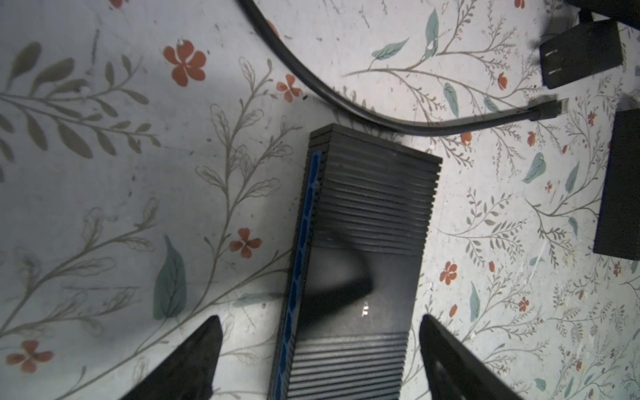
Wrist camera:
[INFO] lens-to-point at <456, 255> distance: 17 cm
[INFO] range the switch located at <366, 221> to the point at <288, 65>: 8 cm
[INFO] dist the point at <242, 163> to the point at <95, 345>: 9 cm
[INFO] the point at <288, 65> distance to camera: 11 cm
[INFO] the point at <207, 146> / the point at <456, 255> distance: 18 cm
